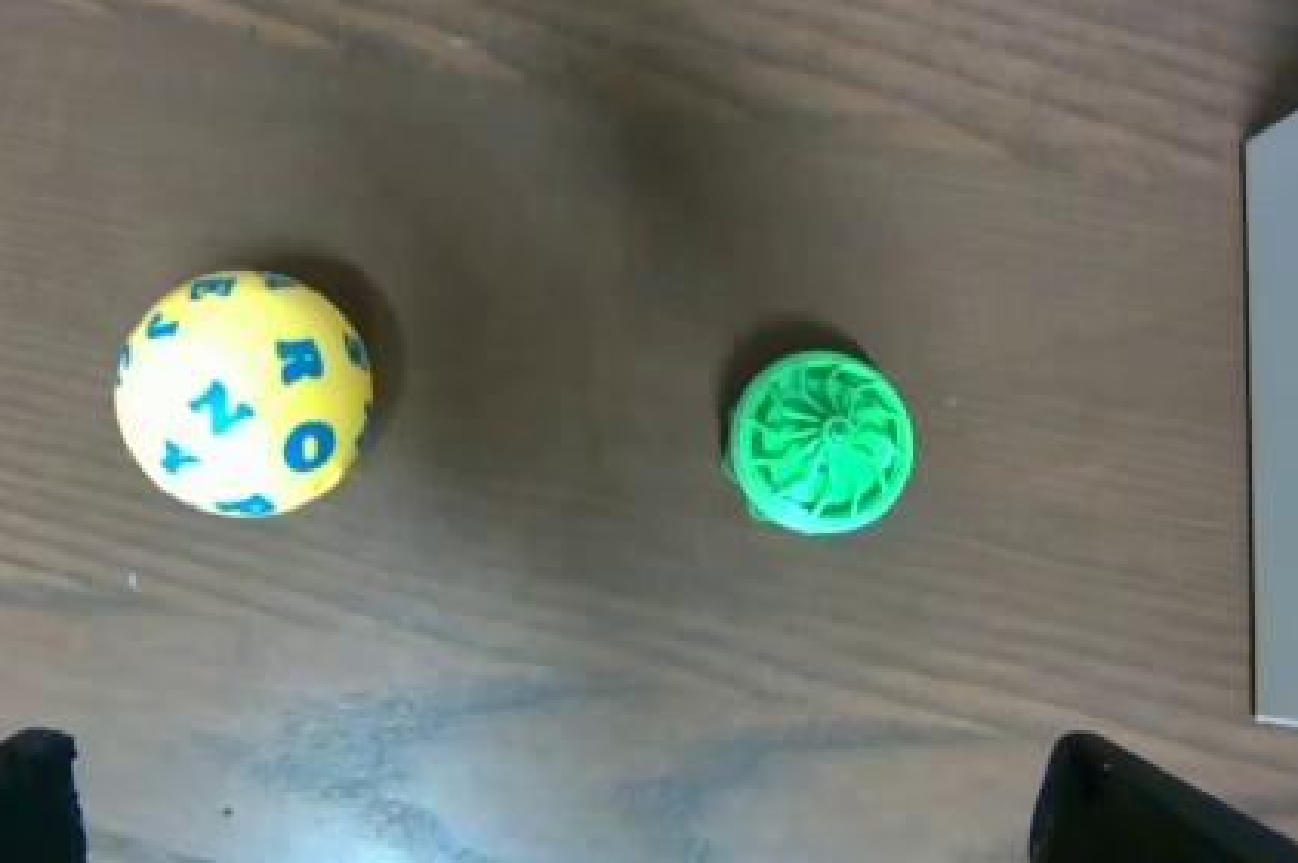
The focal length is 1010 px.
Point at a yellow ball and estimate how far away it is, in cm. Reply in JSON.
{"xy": [245, 368], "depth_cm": 24.1}
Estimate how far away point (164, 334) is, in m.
0.245
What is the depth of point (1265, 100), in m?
0.330
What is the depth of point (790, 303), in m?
0.314
